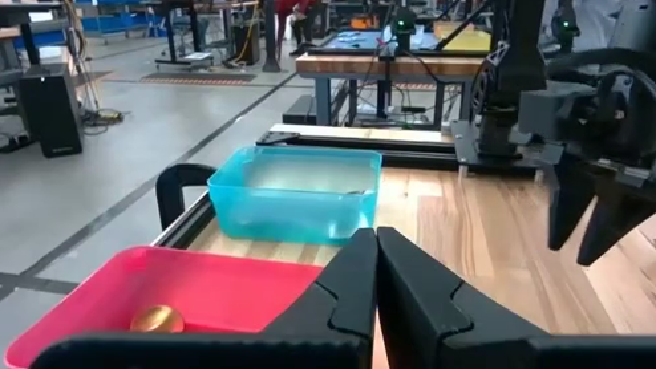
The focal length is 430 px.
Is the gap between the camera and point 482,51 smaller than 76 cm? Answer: no
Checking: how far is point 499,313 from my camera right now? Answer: 6.3 cm
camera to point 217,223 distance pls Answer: 50.9 cm
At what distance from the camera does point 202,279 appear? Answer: 35.3 cm
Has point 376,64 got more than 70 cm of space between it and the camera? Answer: yes
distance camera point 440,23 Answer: 216.2 cm
